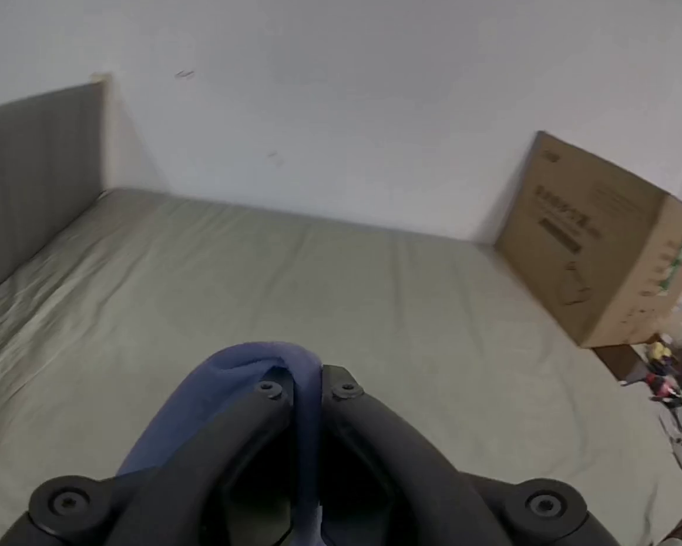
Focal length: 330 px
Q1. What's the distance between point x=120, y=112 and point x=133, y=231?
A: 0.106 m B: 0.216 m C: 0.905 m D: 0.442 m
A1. D

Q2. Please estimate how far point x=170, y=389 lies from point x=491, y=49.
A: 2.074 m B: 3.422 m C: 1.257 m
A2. C

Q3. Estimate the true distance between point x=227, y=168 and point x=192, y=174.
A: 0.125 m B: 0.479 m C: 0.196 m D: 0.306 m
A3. A

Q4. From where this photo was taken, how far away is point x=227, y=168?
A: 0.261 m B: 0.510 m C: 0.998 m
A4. C

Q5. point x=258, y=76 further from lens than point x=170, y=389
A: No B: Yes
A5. B

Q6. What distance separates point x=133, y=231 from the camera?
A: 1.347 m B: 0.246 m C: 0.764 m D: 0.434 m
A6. C

